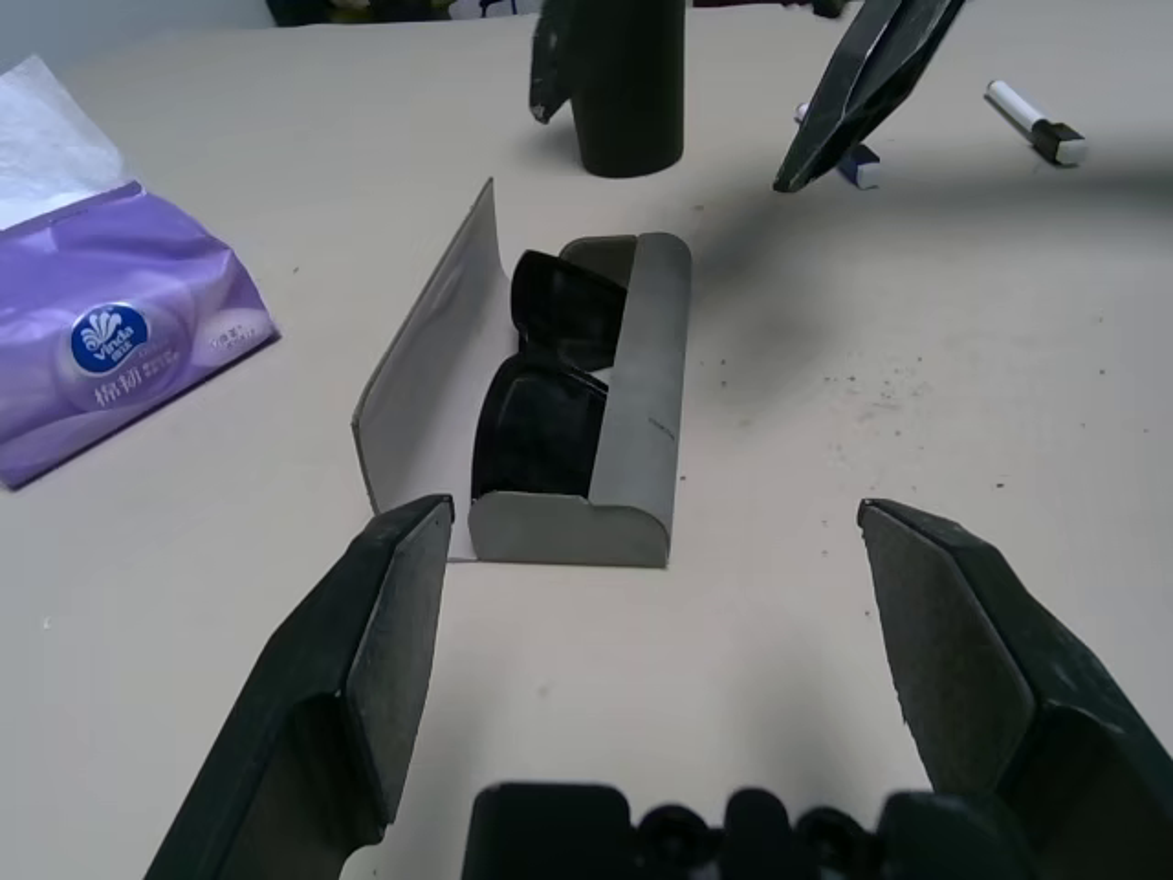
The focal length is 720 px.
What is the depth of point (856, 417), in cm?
23.3
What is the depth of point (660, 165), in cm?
39.9
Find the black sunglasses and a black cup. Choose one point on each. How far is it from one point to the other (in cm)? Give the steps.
Black sunglasses: at (545, 362), depth ~ 23.8 cm
Black cup: at (627, 81), depth ~ 36.5 cm
Offset in the image plane ~ 16.2 cm
Depth offset = 36.5 - 23.8 = 12.7 cm
Straight-line distance = sqrt(offset in the image plane**2 + depth offset**2) = sqrt(16.2**2 + 12.7**2) = 20.6 cm
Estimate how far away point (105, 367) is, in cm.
27.0
